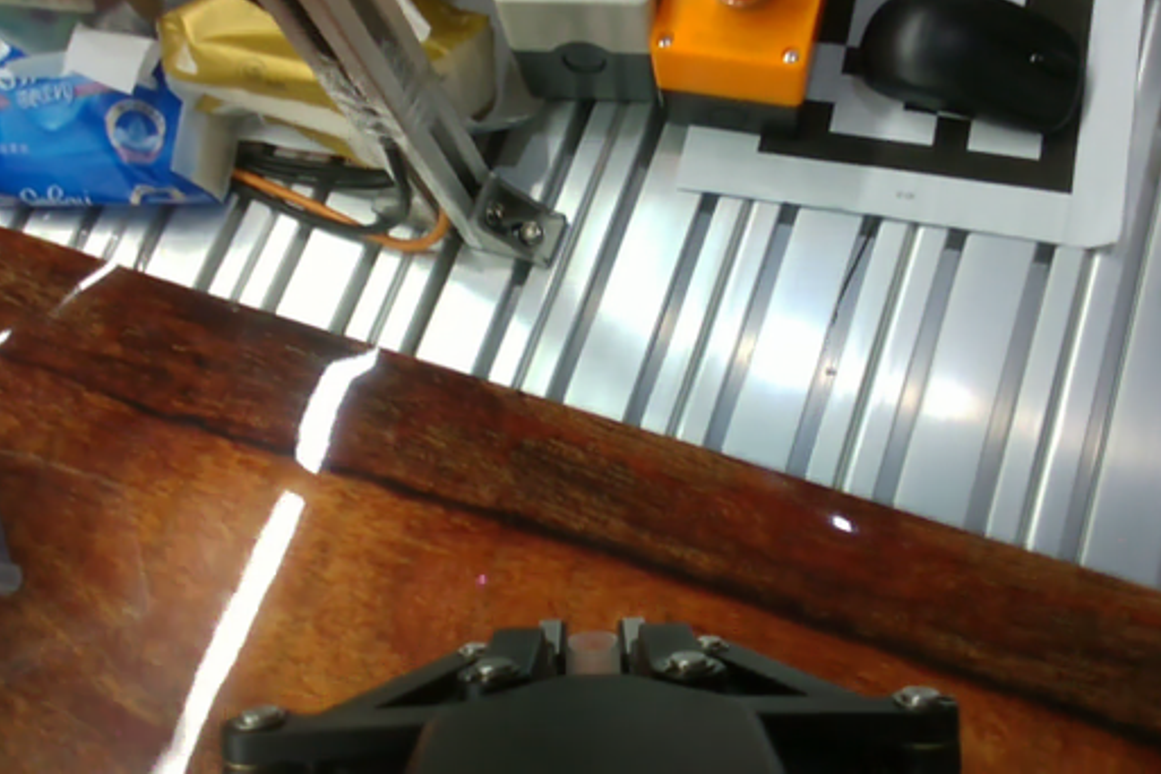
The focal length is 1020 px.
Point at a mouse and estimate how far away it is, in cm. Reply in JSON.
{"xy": [972, 57], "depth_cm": 48.8}
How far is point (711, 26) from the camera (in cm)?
47.2
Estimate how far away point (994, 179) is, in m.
0.499
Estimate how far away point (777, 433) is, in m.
0.477
